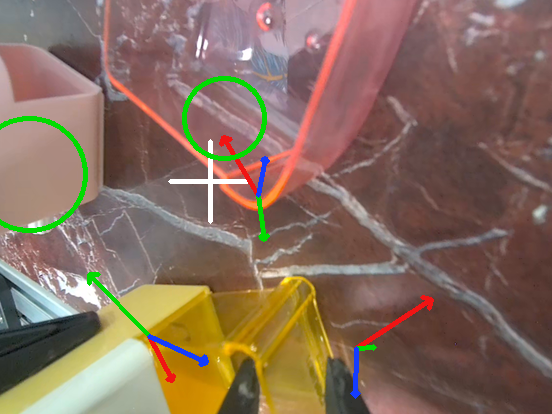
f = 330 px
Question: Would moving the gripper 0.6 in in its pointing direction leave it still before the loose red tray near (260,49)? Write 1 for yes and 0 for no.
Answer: 1

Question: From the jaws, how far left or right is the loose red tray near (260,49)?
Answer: 0.4 in to the left

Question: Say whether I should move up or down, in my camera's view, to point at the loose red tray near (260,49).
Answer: up

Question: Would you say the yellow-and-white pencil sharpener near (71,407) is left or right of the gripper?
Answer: left

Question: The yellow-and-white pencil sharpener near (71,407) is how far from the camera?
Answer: 3.4 in

